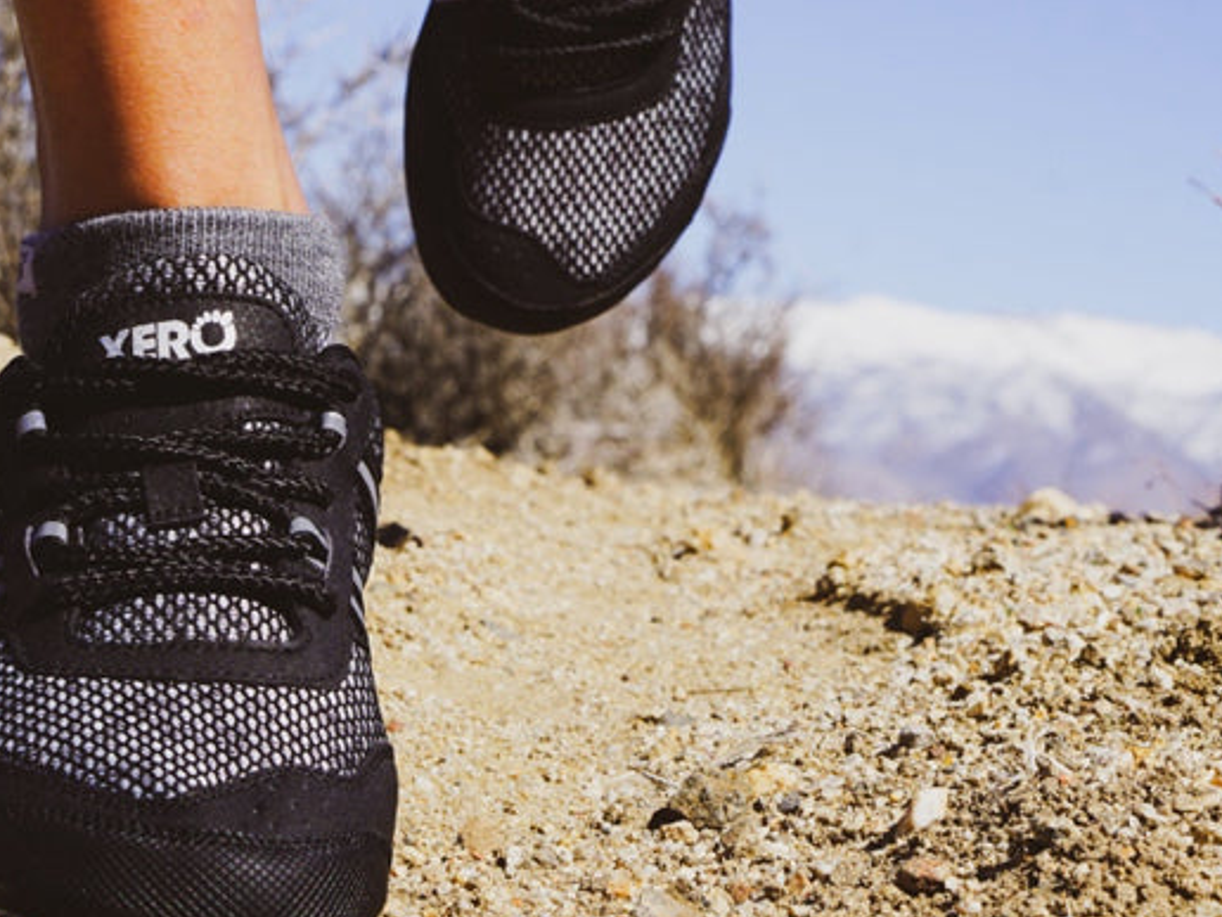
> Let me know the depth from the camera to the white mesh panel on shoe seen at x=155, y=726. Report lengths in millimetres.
578
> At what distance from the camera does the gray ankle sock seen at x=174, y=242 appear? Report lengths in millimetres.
614
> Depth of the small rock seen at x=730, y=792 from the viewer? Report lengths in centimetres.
65.7
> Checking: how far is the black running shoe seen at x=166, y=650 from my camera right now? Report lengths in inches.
23.2
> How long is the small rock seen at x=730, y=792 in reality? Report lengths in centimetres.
3.2
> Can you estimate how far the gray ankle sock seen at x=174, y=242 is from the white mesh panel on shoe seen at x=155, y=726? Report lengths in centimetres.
11.1
